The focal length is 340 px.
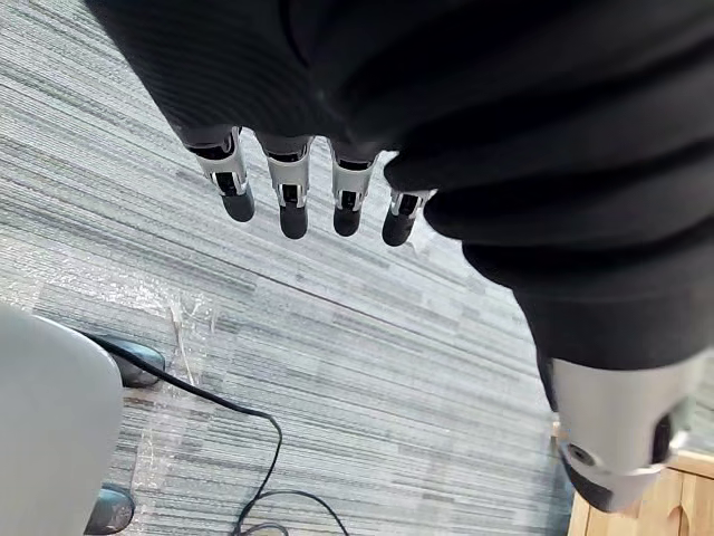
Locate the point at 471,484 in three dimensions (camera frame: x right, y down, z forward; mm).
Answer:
(243, 472, 776)

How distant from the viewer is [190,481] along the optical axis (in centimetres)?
53.6

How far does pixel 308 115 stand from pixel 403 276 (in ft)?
2.21

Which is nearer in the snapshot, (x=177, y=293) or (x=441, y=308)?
(x=177, y=293)

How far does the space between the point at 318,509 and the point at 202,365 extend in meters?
0.34

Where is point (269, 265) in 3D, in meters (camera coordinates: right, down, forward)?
(-0.176, -0.025, 0.615)

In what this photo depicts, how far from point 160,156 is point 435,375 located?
0.68 meters

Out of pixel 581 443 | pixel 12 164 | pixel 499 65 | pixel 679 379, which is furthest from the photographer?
pixel 12 164

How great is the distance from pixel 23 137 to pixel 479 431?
99.9 cm

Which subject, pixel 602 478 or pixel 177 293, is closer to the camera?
pixel 602 478

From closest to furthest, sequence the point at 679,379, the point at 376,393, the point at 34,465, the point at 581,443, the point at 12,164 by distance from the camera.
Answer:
the point at 679,379
the point at 581,443
the point at 34,465
the point at 12,164
the point at 376,393

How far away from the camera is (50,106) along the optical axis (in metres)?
0.50

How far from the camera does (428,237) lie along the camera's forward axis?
77.6 centimetres

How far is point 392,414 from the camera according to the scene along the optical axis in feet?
2.31

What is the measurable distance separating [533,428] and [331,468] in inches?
21.51

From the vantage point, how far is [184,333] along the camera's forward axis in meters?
0.55

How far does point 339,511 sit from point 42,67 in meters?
0.89

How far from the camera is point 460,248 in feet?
2.66

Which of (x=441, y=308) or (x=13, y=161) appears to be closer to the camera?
(x=13, y=161)

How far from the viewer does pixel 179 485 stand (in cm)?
52.8

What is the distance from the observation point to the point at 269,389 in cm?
59.9

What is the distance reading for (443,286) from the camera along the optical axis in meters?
0.78

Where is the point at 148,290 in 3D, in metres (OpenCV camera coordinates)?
(-0.343, 0.019, 0.534)
